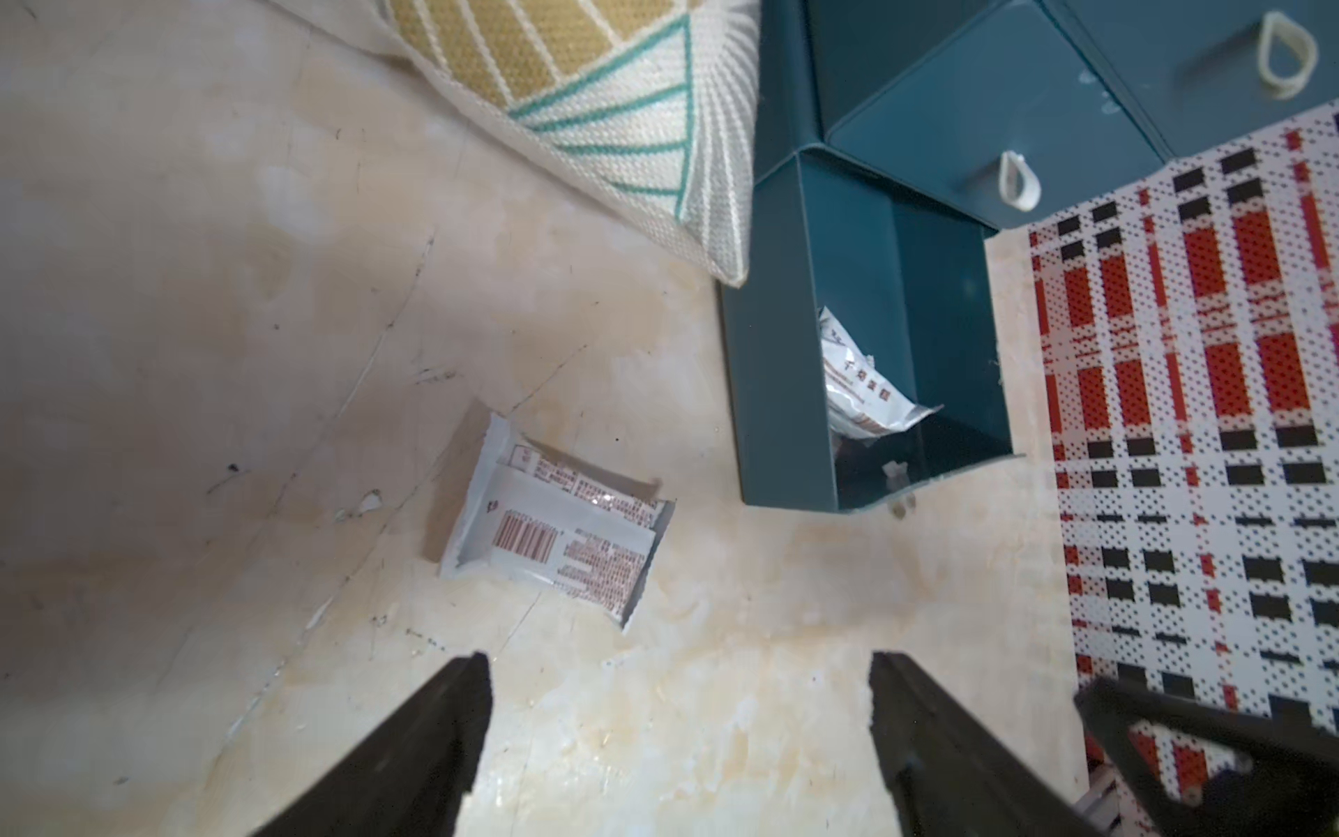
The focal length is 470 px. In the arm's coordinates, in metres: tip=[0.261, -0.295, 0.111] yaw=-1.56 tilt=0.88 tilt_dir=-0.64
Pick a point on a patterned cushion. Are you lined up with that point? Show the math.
Patterned cushion: pixel (616, 88)
Going straight down, the gripper lands at: (516, 604)
Gap right in the picture ~ -0.016 m (measured parallel to the ground, though from here the point appears right of the landing spot)
Gap up in the picture ~ 0.123 m
Picture right, in the arm's axes = (cos(yaw), sin(yaw)) = (cos(-1.56), sin(-1.56)) = (0.011, -1.000)
Picture up, in the arm's axes = (-sin(yaw), cos(yaw)) = (1.000, 0.011)
Move = gap right * picture right + gap up * picture up = -0.016 * (0.011, -1.000) + 0.123 * (1.000, 0.011) = (0.123, 0.017) m
Target = tip + move = (0.261, -0.295) + (0.123, 0.017) = (0.384, -0.278) m
Distance to move = sqrt(0.123**2 + 0.017**2) = 0.124 m
Lined up (within 0.02 m)? 0.124 >= 0.02, so no
